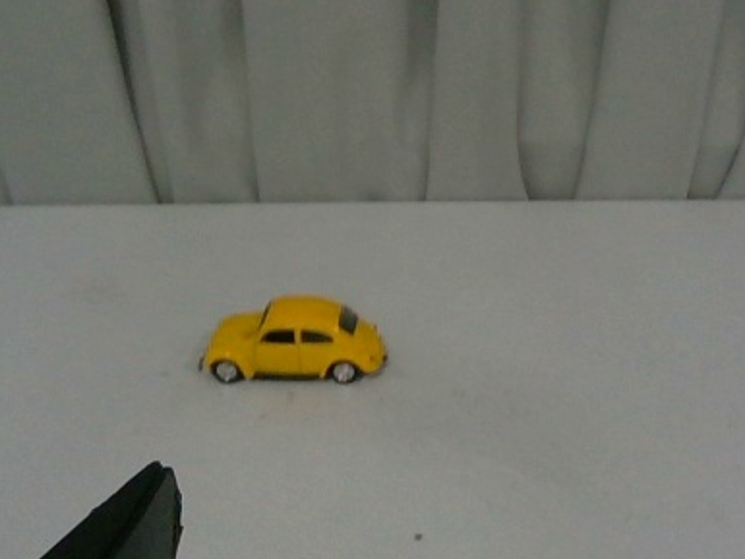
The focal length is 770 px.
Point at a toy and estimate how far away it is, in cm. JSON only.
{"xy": [308, 335], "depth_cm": 47.1}
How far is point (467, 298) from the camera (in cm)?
57.8
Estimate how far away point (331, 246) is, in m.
0.64
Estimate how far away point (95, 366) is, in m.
0.53
